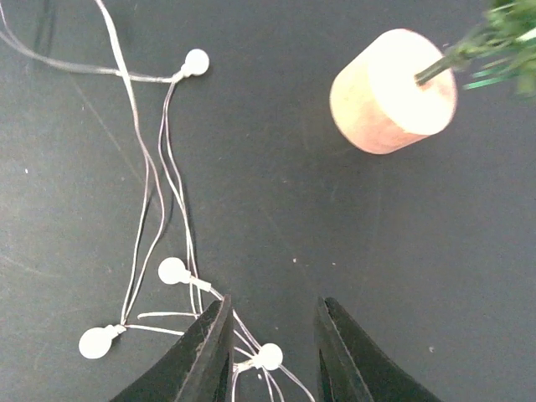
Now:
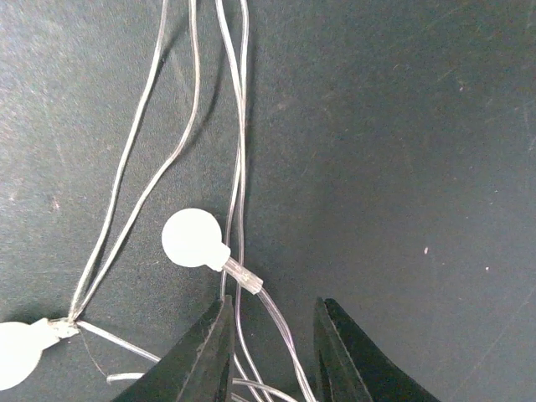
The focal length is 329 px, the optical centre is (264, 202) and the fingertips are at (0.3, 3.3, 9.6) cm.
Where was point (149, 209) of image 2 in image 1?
[150, 264]
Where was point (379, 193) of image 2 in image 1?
[258, 236]
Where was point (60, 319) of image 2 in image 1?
[117, 324]
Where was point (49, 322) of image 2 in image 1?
[113, 326]
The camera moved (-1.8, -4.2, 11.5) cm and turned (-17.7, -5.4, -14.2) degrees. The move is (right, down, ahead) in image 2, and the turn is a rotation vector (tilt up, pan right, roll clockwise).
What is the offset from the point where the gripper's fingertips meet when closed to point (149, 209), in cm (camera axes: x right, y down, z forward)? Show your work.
Same point in image 1: (150, 264)
Lens distortion: small
With the camera's turn undone = (150, 264) rotated by (17.7, 5.4, 14.2) degrees = (185, 137)
Disparity in y = 137 − 209 = -72 px
Pixels from centre = 137 − 202 = -65 px
Depth = (focal length × move down − pixels from centre × move ahead) ÷ disparity = (329 × (-4.2) − (-65) × 11.5) ÷ (-72) = (-1381.8 − (-747.5)) ÷ (-72) = -634.3 ÷ (-72) = 8.8 cm
Right of the camera = (x − centre x) × depth ÷ focal length = (149 − 264) × 8.8 ÷ 329 = -3.1 cm
Down from the camera = (y − centre y) × depth ÷ focal length = (209 − 202) × 8.8 ÷ 329 = 0.2 cm
From the fingertips = (right, down, depth) − fingertips = (-3.1, 0.2, 8.8) − (0.3, 3.3, 9.6) = (-3.4, -3.1, -0.8) cm
Between the fingers? no
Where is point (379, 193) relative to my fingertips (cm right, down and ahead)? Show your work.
Same point in image 1: (258, 236)
Lens distortion: small
With the camera's turn undone = (258, 236) rotated by (17.7, 5.4, 14.2) degrees = (294, 136)
Disparity in x = 294 − 379 = -85 px
Pixels from centre = 294 − 264 = 30 px
Depth = (focal length × move right − pixels from centre × move ahead) ÷ disparity = (329 × (-1.8) − 30 × 11.5) ÷ (-85) = (-592.2 − 345) ÷ (-85) = -937.2 ÷ (-85) = 11.0 cm
Right of the camera = (x − centre x) × depth ÷ focal length = (379 − 264) × 11.0 ÷ 329 = 3.8 cm
Down from the camera = (y − centre y) × depth ÷ focal length = (193 − 202) × 11.0 ÷ 329 = -0.3 cm
From the fingertips = (right, down, depth) − fingertips = (3.8, -0.3, 11.0) − (0.3, 3.3, 9.6) = (3.5, -3.6, 1.4) cm
Between the fingers? no
